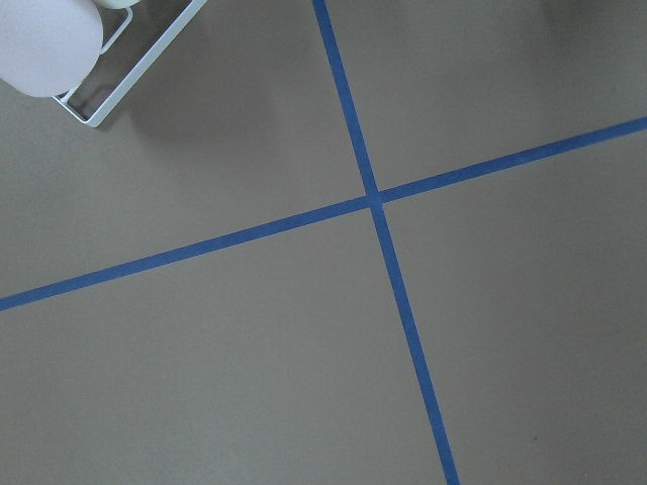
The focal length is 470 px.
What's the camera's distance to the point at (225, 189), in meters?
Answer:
0.380 meters
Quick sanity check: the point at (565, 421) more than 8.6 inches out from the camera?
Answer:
yep
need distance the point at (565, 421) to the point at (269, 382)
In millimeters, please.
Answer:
237 millimeters
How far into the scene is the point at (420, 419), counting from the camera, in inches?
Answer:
14.8 inches
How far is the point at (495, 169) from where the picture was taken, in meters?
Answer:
0.370 meters
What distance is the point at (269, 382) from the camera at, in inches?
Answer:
15.0 inches
